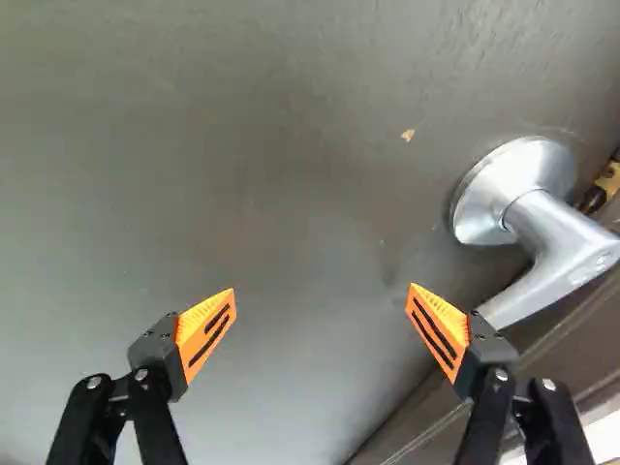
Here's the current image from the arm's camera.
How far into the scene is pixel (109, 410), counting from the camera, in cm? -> About 10.0 cm.
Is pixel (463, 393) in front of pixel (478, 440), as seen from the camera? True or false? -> false
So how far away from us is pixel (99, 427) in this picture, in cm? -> About 9.0 cm.
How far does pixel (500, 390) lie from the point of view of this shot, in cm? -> The camera is 9.7 cm from pixel (500, 390).
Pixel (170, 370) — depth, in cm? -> Estimated at 11.2 cm.
